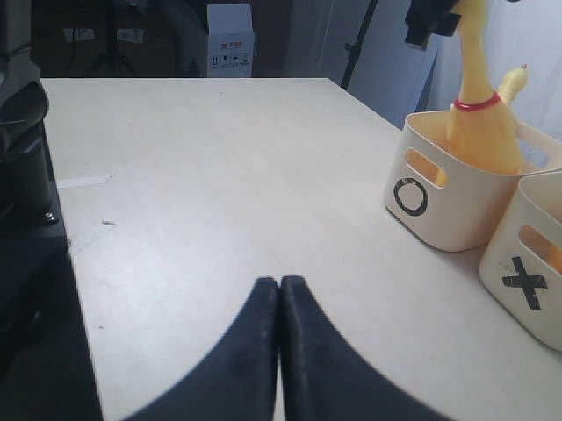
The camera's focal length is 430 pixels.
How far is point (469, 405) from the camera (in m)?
0.427
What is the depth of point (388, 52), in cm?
145.8
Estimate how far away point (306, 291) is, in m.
0.104
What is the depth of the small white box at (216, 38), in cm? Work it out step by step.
Physical span ~ 32.2 cm
Edges: (181, 38), (255, 38)
Span in the image = 255 - 181 = 74 px
Distance from the camera = focal length * physical span / span in the image = 430 * 32.2 / 74 = 187.1 cm
